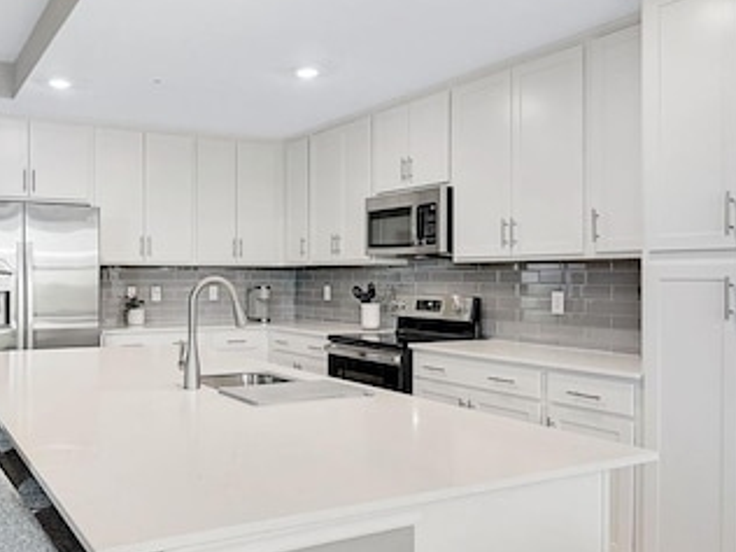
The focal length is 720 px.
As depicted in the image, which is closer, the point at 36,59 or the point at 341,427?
the point at 341,427

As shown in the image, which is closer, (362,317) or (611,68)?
(611,68)

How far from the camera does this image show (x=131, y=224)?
16.1 feet

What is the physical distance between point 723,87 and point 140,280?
398cm

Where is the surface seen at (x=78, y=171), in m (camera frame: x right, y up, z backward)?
(-1.99, 0.72, -4.66)

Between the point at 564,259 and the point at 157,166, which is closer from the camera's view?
the point at 564,259

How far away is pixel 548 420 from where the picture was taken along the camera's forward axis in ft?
10.8

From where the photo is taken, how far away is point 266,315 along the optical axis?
5.79 metres

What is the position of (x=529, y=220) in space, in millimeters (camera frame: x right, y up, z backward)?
(764, 276, -3739)

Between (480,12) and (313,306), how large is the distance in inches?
129

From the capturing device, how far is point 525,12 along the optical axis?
3.09 m

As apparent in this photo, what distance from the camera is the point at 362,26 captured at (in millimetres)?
3158

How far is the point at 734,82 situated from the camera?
2676mm

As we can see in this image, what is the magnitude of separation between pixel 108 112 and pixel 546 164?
2.71 meters

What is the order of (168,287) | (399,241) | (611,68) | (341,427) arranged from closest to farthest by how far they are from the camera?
(341,427)
(611,68)
(399,241)
(168,287)

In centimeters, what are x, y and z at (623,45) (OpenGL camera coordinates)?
(105, 99, -331)

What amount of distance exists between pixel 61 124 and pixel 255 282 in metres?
2.02

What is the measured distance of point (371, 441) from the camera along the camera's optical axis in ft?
5.53

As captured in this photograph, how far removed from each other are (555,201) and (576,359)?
755mm

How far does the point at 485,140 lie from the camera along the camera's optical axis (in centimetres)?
397

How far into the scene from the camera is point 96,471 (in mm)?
1335

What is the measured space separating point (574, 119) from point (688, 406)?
1.40m

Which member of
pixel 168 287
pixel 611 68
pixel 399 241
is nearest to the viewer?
pixel 611 68
